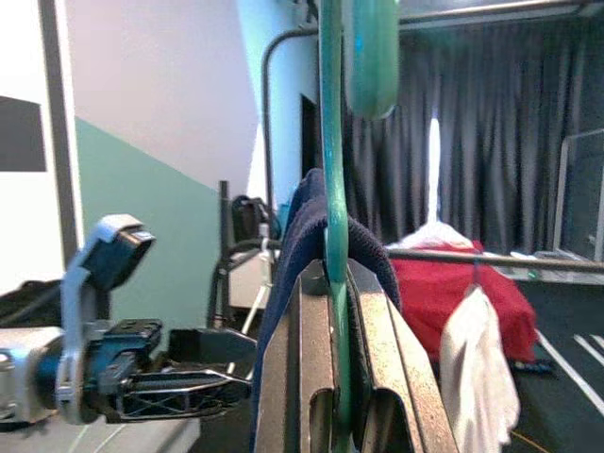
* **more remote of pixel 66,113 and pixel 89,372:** Pixel 66,113.
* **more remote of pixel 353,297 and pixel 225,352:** Pixel 225,352.
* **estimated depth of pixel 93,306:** 25.6 cm.
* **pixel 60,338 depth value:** 26.4 cm.
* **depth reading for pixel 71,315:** 24.3 cm.
